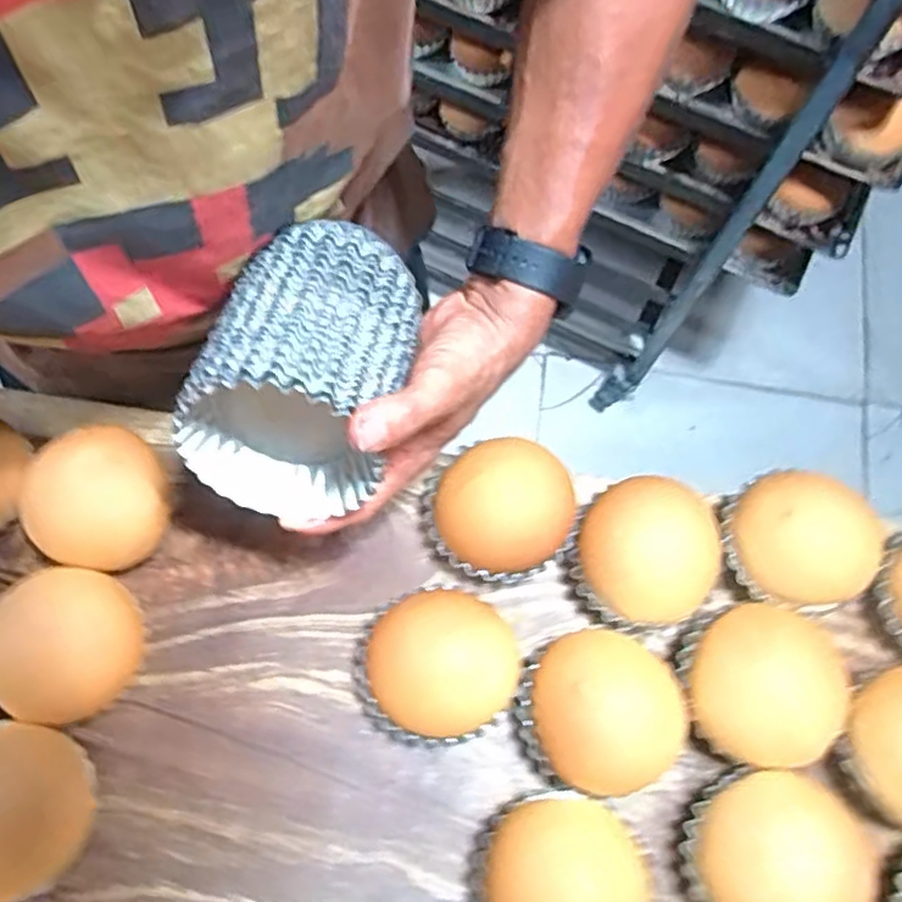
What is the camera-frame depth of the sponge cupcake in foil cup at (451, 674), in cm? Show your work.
Edges: (362, 665), (521, 665)
Physical span parallel to the image plane ≈ 10.0 cm
Span in pixels = 521 - 362 = 159 px
Focal length ≈ 720 px
Depth = focal length · physical span / span in pixels = 720 · 10.0 / 159 = 45.3 cm
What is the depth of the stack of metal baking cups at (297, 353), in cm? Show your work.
Edges: (337, 219), (260, 514)
Physical span parallel to the image plane ≈ 16.4 cm
Span in pixels = √((337 - 260)² + (514 - 219)²) = 305 px
Depth = focal length · physical span / span in pixels = 720 · 16.4 / 305 = 38.7 cm
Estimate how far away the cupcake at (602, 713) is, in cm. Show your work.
Edges: (517, 713), (687, 713)
Physical span parallel to the image plane ≈ 10.6 cm
Span in pixels = 687 - 517 = 170 px
Depth = focal length · physical span / span in pixels = 720 · 10.6 / 170 = 44.9 cm
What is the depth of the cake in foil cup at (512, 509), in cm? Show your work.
Edges: (427, 506), (578, 506)
Physical span parallel to the image plane ≈ 10.1 cm
Span in pixels = 578 - 427 = 151 px
Depth = focal length · physical span / span in pixels = 720 · 10.1 / 151 = 48.2 cm
